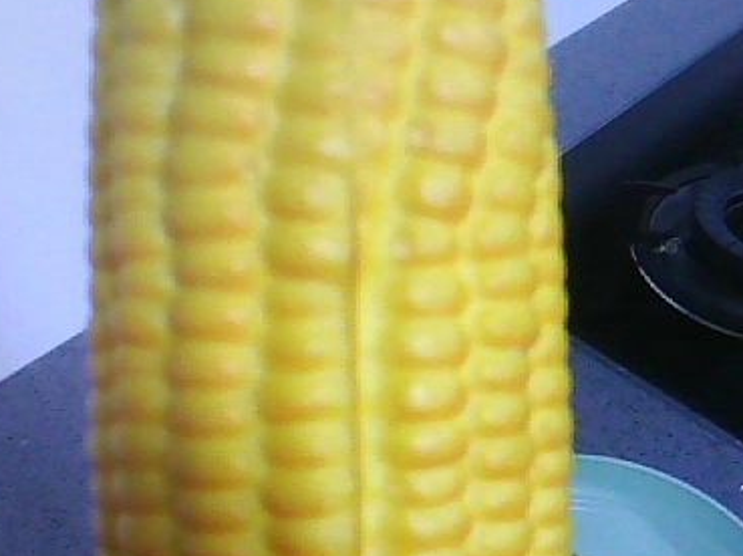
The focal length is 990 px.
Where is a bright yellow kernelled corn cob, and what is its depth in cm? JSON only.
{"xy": [331, 442], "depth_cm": 8.5}
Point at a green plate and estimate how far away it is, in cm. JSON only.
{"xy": [663, 542], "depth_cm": 47.0}
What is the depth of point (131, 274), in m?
0.087
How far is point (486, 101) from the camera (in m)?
0.088
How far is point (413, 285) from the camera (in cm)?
8.6
